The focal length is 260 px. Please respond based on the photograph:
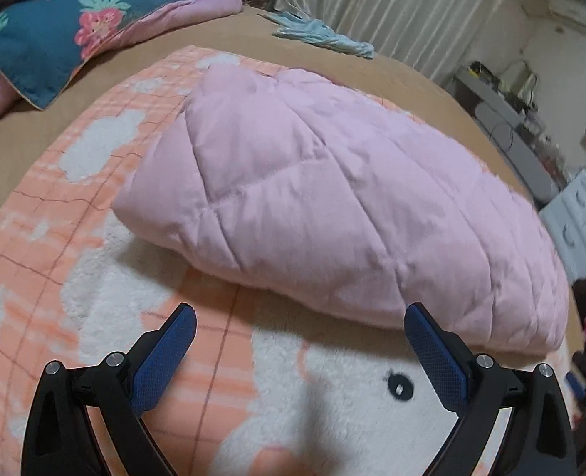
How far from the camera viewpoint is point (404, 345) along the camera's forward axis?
17.6 centimetres

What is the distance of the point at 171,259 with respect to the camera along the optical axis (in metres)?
0.178

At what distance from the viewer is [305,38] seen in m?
0.720

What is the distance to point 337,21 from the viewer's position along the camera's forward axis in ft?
5.736

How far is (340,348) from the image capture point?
0.578 feet

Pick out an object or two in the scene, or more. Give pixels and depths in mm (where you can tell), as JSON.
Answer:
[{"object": "pink quilted comforter", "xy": [320, 204], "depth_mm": 134}, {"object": "floral teal quilt", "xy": [70, 26]}, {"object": "bed", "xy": [403, 75], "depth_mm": 935}, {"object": "small light-blue garment", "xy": [323, 33], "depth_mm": 787}, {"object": "peach-and-white fleece blanket", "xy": [90, 229], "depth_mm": 163}]

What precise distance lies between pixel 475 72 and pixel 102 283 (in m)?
3.204

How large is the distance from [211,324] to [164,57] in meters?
0.542

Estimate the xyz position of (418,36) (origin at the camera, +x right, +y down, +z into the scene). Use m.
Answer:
(1.212, -1.975, 1.697)

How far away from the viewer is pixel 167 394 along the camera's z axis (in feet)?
0.412

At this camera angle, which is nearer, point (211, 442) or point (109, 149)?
point (211, 442)

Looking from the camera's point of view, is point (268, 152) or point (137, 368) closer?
point (137, 368)

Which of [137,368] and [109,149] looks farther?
[109,149]

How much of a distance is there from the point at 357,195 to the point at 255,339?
0.115 meters

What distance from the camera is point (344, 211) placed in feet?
0.443

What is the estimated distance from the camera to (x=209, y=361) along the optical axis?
0.148 m

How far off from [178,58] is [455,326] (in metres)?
0.602

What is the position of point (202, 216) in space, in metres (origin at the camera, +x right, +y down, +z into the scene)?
(-0.048, -0.011, 0.131)
